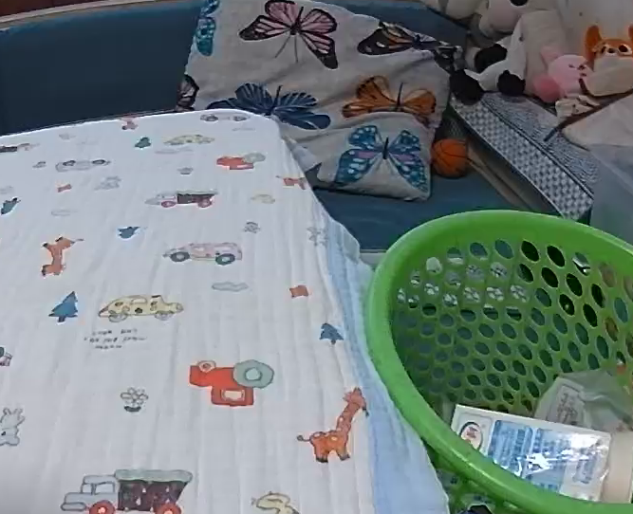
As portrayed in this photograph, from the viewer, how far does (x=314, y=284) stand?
364mm

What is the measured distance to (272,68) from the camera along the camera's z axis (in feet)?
4.01

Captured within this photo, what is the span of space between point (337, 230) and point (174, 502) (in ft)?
0.85

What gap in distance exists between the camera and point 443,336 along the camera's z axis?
47.7cm

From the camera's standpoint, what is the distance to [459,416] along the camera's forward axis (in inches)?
14.02

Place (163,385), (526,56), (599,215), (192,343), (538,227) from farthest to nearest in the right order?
(526,56) → (599,215) → (538,227) → (192,343) → (163,385)

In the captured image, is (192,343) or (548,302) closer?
(192,343)

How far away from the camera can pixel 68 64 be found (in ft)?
4.07

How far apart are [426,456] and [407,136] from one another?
1.05 m

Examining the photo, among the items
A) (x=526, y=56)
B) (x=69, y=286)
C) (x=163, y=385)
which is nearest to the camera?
(x=163, y=385)

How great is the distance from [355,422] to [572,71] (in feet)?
3.56

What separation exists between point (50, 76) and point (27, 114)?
11.1cm

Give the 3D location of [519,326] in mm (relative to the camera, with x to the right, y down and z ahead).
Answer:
(179, 55, 487)

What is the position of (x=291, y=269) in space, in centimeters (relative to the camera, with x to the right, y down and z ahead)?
(-1.6, 0.8, 38.1)

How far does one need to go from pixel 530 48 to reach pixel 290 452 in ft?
3.92

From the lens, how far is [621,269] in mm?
427

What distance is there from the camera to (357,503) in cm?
23.4

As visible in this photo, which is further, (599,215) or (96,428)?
(599,215)

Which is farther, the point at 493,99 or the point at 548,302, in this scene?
the point at 493,99

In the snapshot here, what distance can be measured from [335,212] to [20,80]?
0.81m

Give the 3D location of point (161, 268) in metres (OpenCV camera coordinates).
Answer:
(-0.102, 0.007, 0.380)

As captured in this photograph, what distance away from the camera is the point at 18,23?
1235mm

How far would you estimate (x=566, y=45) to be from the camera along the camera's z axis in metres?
1.18
